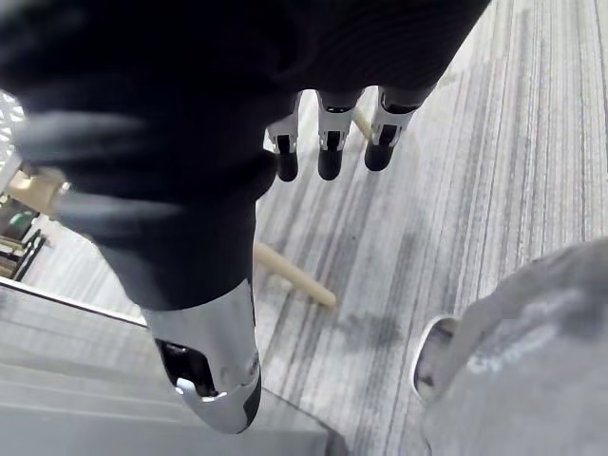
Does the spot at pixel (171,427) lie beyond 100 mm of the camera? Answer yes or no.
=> yes
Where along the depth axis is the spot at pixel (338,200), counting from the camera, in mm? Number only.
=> 607
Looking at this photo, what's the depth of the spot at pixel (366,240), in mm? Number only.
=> 512
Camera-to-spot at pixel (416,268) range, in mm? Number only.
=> 433
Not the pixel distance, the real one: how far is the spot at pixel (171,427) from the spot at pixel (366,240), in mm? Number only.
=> 390
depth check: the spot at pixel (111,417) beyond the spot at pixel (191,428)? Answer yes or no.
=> no
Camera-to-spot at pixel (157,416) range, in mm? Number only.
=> 227
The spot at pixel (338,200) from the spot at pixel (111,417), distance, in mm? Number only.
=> 504
